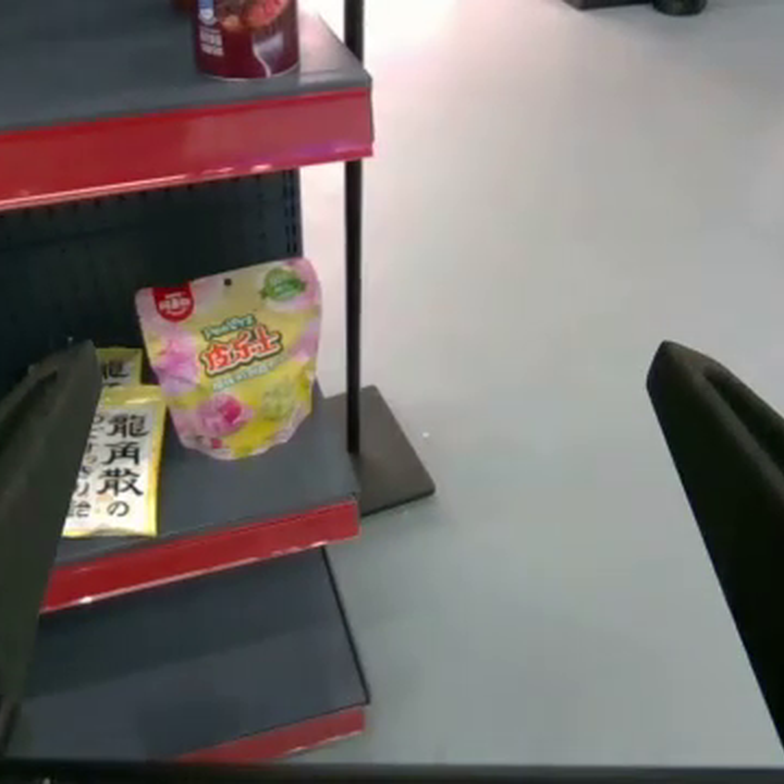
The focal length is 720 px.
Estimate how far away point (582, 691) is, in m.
1.122
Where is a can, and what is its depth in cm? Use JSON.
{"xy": [258, 57], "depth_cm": 41.5}
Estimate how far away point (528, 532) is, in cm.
131.6
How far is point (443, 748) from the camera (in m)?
1.058
